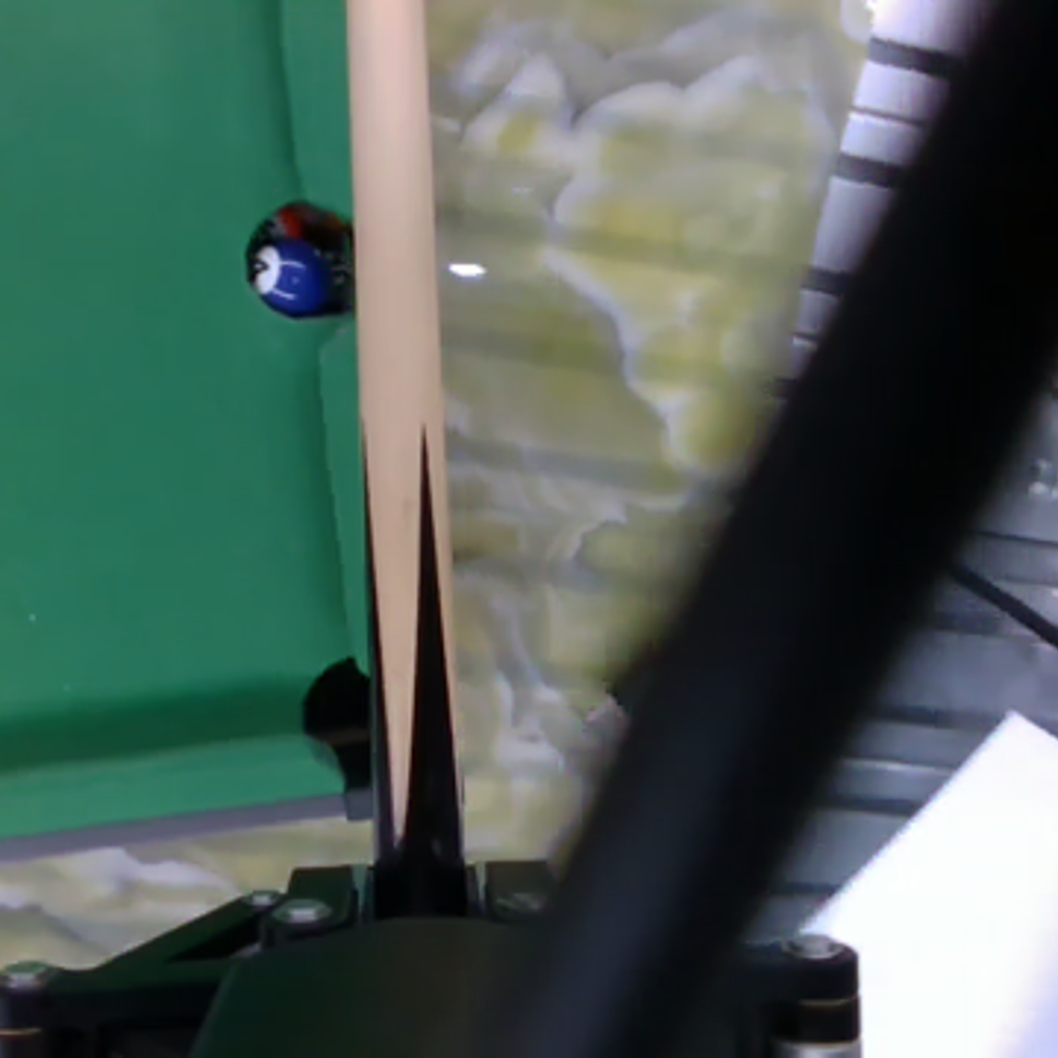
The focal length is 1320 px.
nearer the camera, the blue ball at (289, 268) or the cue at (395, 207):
The cue
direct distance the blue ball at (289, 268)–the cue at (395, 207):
25 cm
